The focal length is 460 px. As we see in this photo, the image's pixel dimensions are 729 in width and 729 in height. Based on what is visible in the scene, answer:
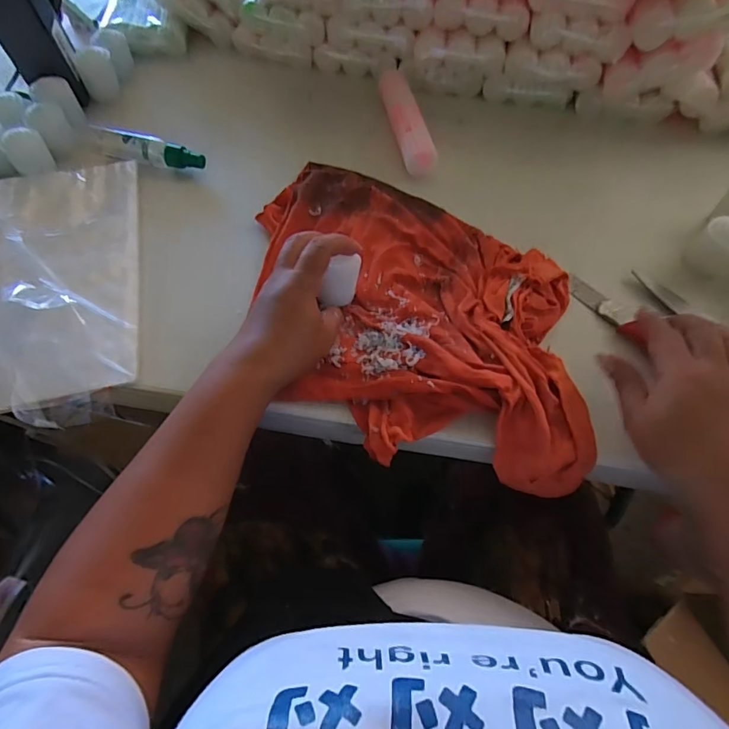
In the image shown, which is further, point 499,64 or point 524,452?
point 499,64

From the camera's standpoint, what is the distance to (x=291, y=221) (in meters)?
0.45

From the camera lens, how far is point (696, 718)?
20.3 centimetres

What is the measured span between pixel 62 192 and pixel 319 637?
47.7 cm

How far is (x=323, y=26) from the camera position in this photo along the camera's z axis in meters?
0.54

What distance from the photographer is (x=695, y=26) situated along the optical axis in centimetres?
44.0

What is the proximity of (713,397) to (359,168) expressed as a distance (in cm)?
38.3

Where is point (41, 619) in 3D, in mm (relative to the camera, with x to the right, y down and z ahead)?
(-181, 143, 256)

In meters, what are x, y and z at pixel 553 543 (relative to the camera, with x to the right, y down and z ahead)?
(0.182, 0.173, 0.440)

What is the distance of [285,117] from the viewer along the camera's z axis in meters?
0.55

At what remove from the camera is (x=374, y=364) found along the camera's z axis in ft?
1.21

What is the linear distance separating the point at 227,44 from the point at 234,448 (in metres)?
0.55

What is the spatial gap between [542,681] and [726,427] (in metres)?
0.20

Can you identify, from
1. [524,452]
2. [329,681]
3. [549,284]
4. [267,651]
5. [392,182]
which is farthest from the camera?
[392,182]

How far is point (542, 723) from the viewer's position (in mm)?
190

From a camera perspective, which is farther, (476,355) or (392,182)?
(392,182)

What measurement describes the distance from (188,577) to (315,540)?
181 millimetres

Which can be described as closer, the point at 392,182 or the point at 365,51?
the point at 392,182

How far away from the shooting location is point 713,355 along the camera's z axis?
0.989ft

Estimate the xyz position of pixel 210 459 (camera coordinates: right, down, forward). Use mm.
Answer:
(-104, 64, 310)

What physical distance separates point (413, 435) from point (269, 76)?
50.4 centimetres

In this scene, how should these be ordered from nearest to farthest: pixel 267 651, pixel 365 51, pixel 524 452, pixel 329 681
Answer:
pixel 329 681, pixel 267 651, pixel 524 452, pixel 365 51

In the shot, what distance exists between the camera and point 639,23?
1.489 ft
